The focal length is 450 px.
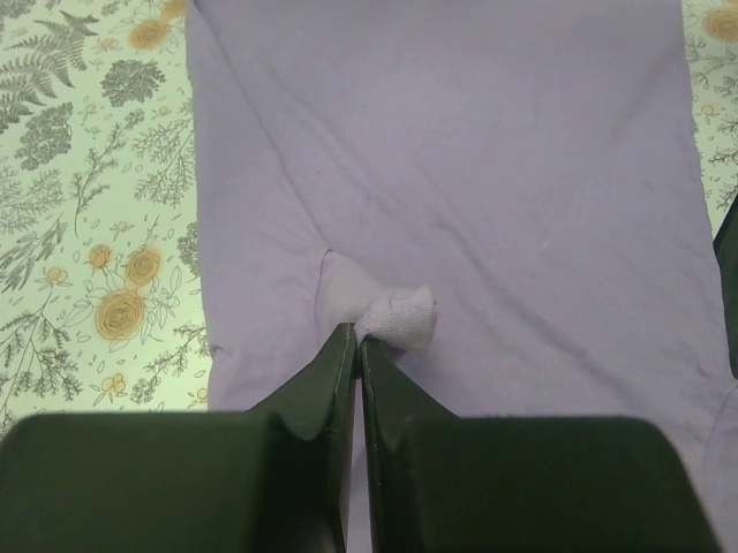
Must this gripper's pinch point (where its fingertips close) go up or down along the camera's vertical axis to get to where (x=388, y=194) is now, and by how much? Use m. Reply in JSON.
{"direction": "up", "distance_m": 0.086}

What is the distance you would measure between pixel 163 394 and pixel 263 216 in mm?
150

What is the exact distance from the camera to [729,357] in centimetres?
29.4

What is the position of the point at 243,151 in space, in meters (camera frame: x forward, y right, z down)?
(0.380, -0.098, -0.109)

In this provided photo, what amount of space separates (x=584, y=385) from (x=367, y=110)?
27.2 centimetres

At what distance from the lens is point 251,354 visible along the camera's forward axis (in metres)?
0.318

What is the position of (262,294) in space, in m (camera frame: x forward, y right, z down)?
(0.333, -0.072, 0.010)

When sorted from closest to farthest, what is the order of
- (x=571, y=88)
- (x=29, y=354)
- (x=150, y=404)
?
(x=150, y=404)
(x=29, y=354)
(x=571, y=88)

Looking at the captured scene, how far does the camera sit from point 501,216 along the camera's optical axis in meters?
0.342

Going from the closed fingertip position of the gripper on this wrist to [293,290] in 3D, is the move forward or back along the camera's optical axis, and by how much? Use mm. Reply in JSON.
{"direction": "forward", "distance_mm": 183}

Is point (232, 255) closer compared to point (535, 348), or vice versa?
point (535, 348)

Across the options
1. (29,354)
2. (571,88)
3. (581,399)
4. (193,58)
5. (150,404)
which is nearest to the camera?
(581,399)

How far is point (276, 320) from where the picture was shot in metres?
0.325

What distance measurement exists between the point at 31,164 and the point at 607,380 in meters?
0.493

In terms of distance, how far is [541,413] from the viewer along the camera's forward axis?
0.292 meters

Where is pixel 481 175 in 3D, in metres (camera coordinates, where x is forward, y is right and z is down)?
(0.355, 0.096, -0.083)

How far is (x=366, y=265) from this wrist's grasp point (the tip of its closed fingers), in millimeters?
188

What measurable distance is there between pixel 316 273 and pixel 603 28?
1.111 feet

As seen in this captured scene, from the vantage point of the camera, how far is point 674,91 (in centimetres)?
37.0

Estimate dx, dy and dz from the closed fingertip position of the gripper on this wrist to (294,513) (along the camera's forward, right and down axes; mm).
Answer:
(-105, -5, 5)

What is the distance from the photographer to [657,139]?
35.5 cm

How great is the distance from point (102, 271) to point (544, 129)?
14.63 inches

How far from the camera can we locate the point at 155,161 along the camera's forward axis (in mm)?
384

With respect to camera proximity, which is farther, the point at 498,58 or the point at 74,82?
the point at 74,82

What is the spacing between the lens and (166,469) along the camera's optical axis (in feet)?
0.103

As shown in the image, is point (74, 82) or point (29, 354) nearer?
point (29, 354)
